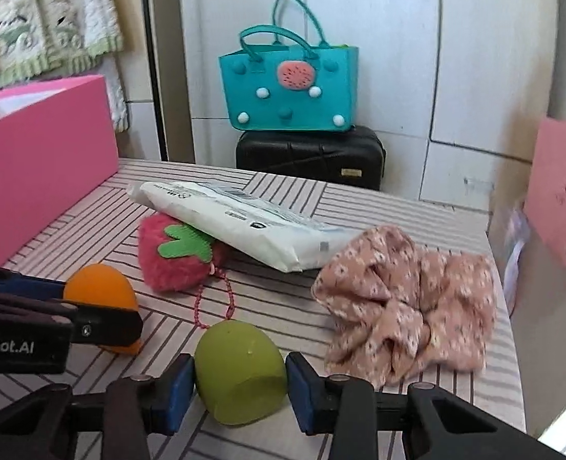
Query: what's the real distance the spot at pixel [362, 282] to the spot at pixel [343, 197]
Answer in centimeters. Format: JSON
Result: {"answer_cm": 18}
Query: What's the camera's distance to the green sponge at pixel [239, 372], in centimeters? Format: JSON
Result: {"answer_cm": 13}
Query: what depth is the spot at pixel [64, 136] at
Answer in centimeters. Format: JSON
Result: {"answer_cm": 28}
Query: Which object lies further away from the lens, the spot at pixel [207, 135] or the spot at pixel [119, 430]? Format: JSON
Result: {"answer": "spot at pixel [207, 135]"}
